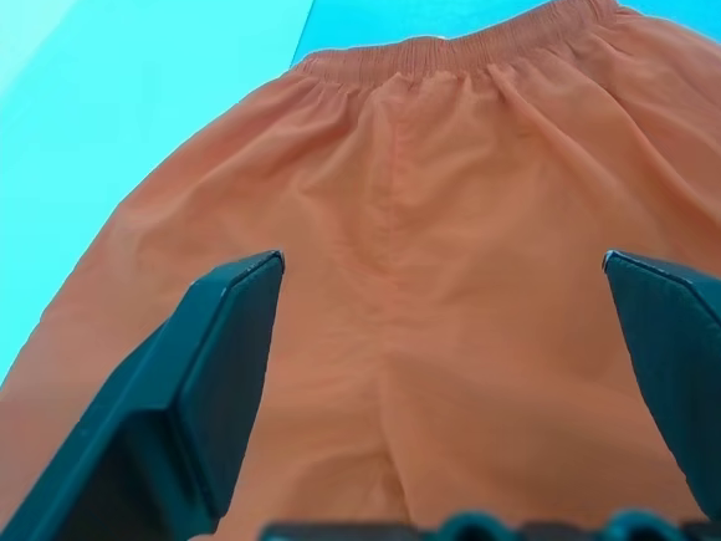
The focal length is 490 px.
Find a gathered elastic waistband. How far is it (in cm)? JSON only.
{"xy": [553, 21], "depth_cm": 31.1}
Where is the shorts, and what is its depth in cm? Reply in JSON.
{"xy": [443, 187], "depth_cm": 27.5}
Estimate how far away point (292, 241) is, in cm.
28.3
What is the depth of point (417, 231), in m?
0.265
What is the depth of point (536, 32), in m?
0.313
